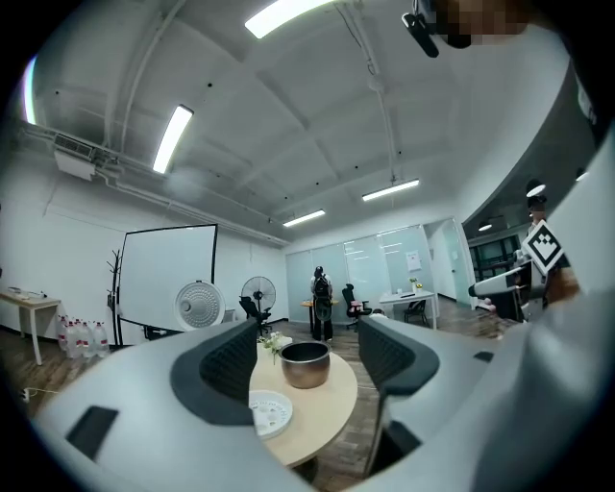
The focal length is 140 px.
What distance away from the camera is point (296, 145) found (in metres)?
2.464

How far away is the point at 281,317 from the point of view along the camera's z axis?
14.652 feet

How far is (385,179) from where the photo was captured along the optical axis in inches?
129.68

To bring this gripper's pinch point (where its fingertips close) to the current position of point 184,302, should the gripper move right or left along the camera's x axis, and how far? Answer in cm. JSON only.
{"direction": "left", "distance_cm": 60.3}

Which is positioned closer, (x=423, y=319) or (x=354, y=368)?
(x=354, y=368)

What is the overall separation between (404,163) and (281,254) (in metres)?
4.636

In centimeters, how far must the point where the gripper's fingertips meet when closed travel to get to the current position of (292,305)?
493.0

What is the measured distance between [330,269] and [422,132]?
4109 millimetres

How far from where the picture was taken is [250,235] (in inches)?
170.41

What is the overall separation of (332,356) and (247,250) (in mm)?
3938

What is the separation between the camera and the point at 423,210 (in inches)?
125.60

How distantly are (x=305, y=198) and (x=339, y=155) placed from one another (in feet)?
4.911

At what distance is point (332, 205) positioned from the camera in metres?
4.455

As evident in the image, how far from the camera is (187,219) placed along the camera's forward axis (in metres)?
2.744

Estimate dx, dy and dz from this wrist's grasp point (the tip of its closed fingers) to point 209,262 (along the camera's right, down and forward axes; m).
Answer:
(-0.774, 0.061, 0.886)

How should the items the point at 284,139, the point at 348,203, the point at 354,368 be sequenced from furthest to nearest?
the point at 348,203, the point at 284,139, the point at 354,368

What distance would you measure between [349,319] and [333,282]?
1.125m

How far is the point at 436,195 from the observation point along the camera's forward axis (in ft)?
9.898

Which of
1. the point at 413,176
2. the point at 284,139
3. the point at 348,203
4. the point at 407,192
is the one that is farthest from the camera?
the point at 348,203

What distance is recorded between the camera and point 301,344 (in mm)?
649

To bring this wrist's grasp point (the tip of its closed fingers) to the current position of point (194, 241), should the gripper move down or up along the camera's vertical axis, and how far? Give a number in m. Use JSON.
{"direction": "up", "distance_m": 0.107}

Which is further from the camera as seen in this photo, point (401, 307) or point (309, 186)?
point (309, 186)

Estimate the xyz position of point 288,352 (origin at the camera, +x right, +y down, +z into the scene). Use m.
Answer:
(-0.090, 0.496, 0.600)

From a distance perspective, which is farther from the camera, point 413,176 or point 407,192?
point 407,192

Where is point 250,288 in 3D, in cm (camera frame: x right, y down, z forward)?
(-121.7, 86.4, 289.6)

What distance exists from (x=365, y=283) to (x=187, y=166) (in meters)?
5.148

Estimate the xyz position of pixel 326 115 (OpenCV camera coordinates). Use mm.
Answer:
(316, -2268, 1957)
